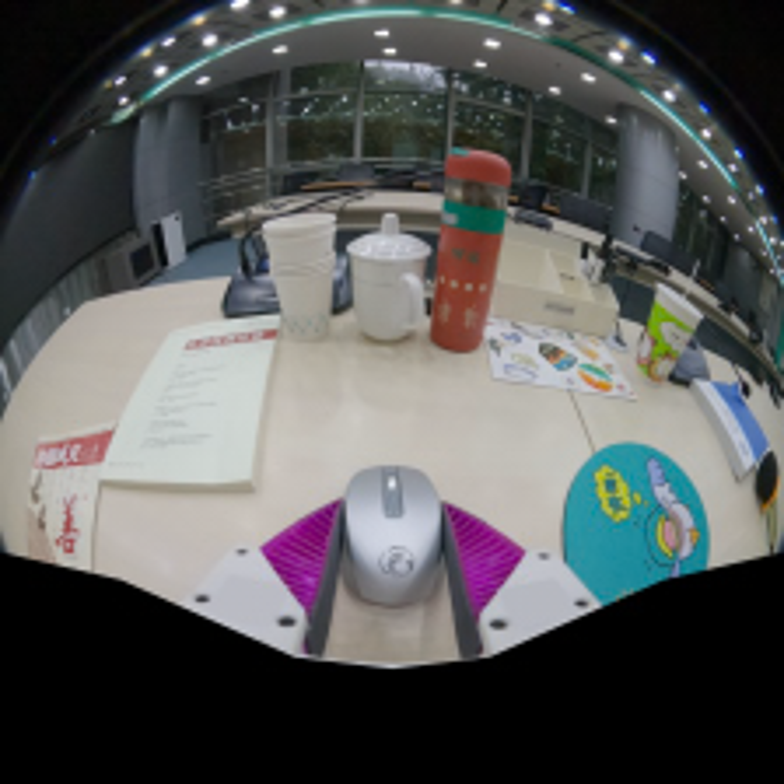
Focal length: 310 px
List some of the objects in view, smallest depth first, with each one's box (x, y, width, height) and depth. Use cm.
1. red thermos bottle: [430, 147, 81, 207]; 22.7 cm
2. white paper document: [102, 315, 178, 175]; 24.0 cm
3. white paper cup: [262, 214, 74, 24]; 25.8 cm
4. white paper cup: [266, 228, 70, 42]; 26.8 cm
5. white lidded mug: [346, 214, 84, 126]; 27.6 cm
6. white paper cup: [270, 252, 66, 24]; 29.7 cm
7. white paper cup: [273, 270, 59, 70]; 31.4 cm
8. sticker sheet: [483, 318, 154, 81]; 35.0 cm
9. beige box: [490, 242, 130, 94]; 40.6 cm

